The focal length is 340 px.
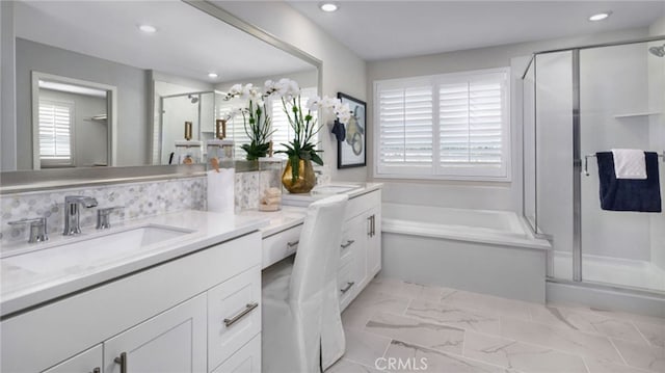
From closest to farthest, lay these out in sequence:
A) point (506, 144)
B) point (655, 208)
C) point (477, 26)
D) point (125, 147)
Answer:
point (125, 147), point (655, 208), point (477, 26), point (506, 144)

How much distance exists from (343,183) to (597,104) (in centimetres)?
244

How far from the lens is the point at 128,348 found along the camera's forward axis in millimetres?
827

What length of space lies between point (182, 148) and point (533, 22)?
3067 mm

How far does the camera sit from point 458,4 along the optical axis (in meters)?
2.60

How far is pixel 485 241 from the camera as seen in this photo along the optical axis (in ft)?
8.84

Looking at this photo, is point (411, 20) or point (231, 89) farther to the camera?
point (411, 20)

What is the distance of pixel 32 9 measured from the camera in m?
1.12

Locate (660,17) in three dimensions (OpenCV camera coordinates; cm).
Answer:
(273, -141, 282)

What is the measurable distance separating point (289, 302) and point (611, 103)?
338 centimetres

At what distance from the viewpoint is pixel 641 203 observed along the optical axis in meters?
2.46

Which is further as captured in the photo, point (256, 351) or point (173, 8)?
point (173, 8)

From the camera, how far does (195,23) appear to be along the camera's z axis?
1719 millimetres

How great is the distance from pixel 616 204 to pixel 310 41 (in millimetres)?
2681

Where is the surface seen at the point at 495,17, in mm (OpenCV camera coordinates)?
(1360, -1416, 2834)

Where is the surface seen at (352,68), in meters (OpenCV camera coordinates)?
(0.22, -1.31, 3.75)

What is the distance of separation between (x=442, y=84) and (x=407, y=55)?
1.73 feet

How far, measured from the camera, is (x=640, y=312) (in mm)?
2385

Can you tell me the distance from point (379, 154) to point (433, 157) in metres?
0.65

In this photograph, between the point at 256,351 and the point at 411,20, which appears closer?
the point at 256,351

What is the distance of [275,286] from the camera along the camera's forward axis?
161 centimetres

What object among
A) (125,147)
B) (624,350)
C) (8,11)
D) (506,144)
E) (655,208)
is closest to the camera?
(8,11)

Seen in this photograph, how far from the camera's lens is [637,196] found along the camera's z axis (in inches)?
97.1
